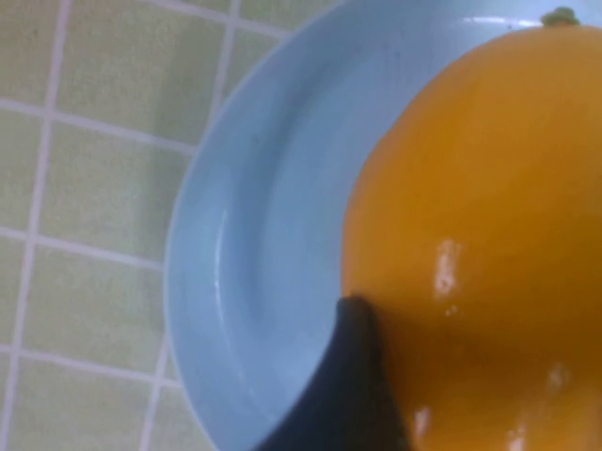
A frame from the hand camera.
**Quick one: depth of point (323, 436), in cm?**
6.7 centimetres

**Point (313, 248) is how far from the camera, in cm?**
19.5 centimetres

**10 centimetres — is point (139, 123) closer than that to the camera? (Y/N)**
N

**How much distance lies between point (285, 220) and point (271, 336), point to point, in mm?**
42 millimetres

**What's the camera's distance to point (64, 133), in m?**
0.185 metres

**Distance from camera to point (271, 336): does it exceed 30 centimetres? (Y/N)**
N

